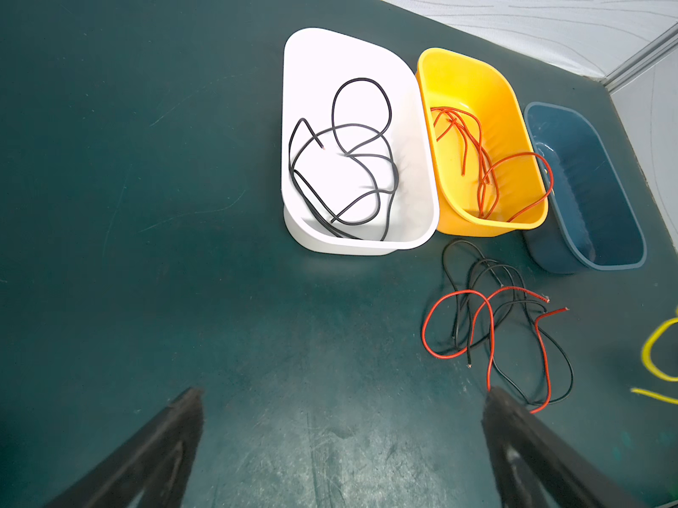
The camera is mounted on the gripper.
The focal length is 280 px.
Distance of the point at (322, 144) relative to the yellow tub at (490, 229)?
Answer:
22.1 centimeters.
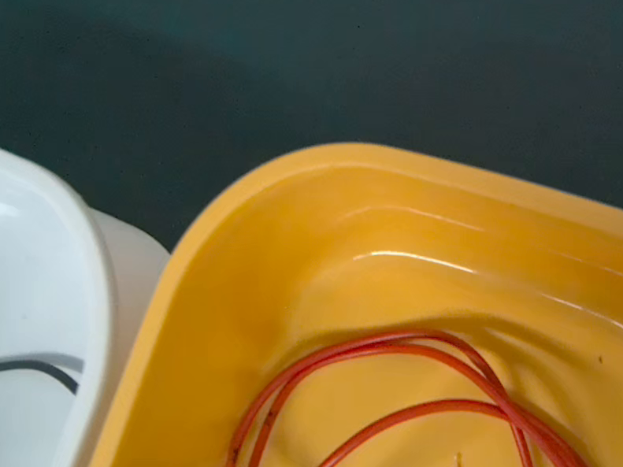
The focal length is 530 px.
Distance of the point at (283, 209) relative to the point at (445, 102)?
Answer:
8.2 centimeters.
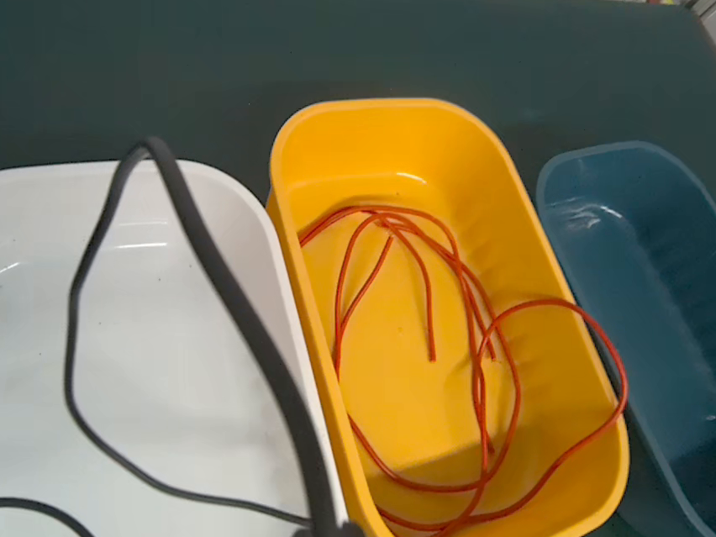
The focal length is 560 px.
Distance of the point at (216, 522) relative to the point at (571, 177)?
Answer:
31.9 centimeters.
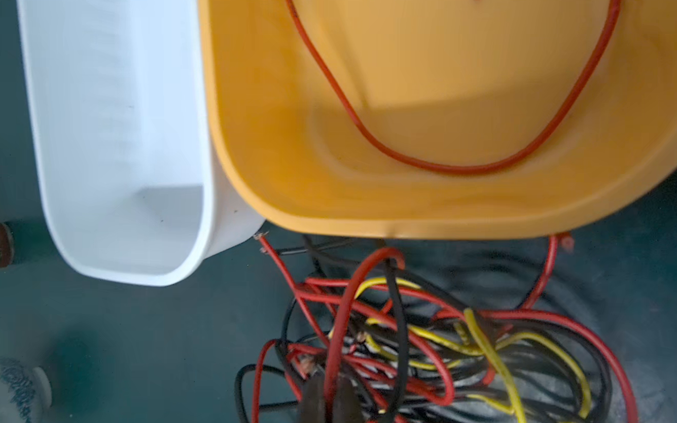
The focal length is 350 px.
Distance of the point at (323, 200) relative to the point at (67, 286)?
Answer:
36.2 centimeters.
